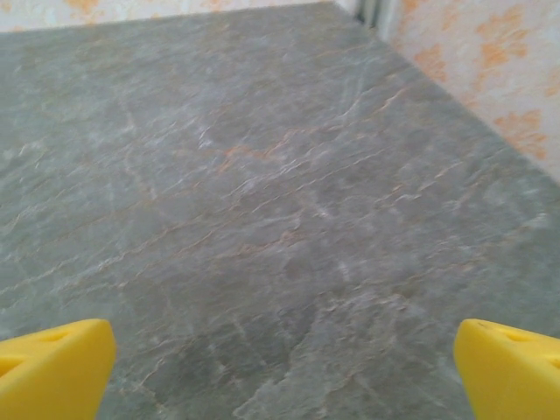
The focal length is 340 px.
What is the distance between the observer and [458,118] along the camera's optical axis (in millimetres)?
284

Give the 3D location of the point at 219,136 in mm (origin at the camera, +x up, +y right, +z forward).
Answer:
(52, -48, 255)

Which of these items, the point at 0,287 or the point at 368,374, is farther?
the point at 0,287

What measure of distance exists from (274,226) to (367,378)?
0.306 ft

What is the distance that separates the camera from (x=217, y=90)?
297 millimetres

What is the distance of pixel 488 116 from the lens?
1.133ft

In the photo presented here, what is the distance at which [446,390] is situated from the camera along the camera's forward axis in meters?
0.147

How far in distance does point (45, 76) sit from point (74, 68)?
0.025 metres

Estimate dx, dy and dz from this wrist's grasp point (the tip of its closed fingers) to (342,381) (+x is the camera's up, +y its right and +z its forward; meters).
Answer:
(-0.041, 0.025, 0.055)

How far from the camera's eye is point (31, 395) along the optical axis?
0.066m

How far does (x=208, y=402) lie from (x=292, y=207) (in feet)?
0.374

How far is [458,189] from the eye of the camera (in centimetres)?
22.8

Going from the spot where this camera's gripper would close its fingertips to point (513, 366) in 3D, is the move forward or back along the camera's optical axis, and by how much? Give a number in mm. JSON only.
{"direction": "back", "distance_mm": 21}

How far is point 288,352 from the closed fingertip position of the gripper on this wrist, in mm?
69

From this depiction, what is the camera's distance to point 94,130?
10.04 inches

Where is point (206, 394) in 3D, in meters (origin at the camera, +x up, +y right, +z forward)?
(-0.079, -0.032, 0.143)

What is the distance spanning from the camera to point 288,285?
0.177 metres

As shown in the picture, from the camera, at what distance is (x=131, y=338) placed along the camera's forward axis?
15.7cm

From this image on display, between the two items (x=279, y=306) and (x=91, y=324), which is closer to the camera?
(x=91, y=324)

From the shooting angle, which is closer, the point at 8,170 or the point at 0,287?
the point at 0,287

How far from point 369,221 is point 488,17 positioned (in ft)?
0.824

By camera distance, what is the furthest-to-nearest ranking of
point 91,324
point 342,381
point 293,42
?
1. point 293,42
2. point 342,381
3. point 91,324

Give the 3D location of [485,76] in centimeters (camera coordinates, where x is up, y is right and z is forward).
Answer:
(12.8, 19.7, 33.1)

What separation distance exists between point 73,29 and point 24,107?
0.494 feet

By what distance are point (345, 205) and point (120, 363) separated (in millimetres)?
147

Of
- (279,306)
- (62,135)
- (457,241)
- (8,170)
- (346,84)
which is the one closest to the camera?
(279,306)

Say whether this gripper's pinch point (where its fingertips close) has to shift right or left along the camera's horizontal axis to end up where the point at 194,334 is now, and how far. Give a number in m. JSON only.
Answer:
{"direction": "left", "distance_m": 0.042}
